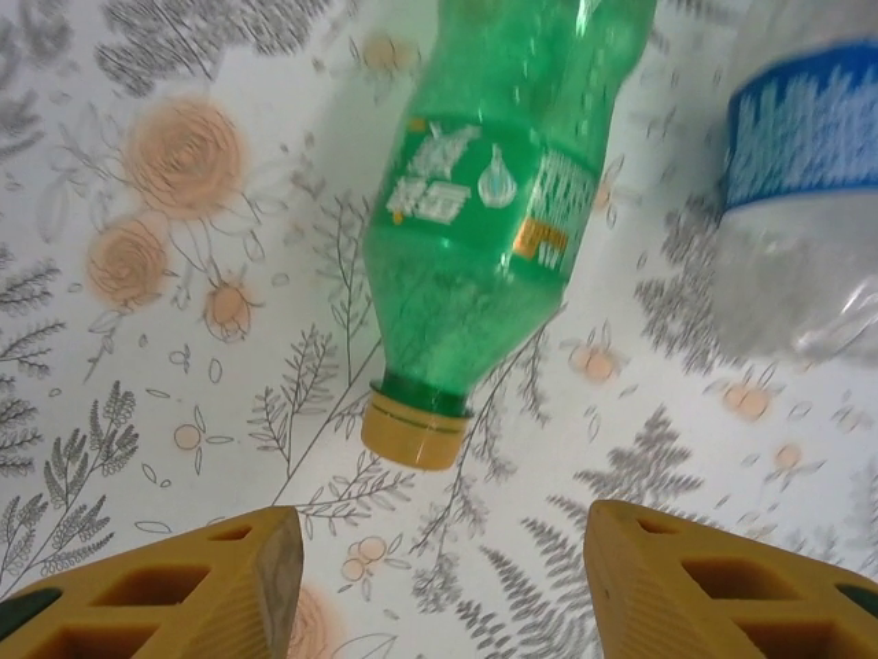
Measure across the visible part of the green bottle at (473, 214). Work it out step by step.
Physical size ≈ 5.6 cm
Opposite edges: (381, 185), (578, 248)
Size in the image = √((578 - 381)² + (248 - 185)²) = 207 px
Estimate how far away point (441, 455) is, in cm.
15.6
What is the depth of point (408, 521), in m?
0.20
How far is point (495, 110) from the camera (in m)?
0.14
